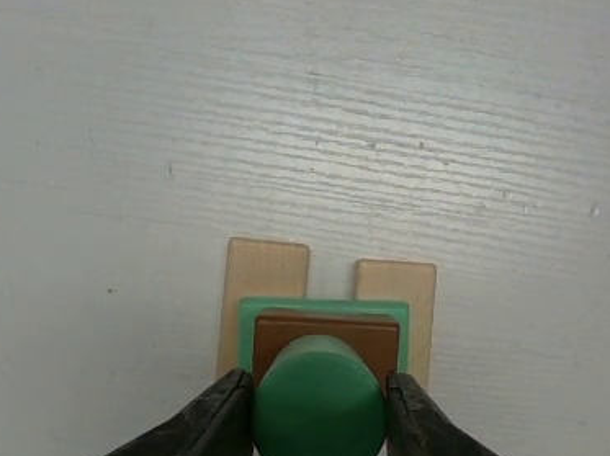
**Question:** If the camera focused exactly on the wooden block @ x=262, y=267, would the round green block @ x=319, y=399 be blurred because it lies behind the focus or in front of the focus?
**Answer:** in front of the focus

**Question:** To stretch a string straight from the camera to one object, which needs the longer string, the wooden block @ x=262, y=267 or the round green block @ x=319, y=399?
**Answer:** the wooden block

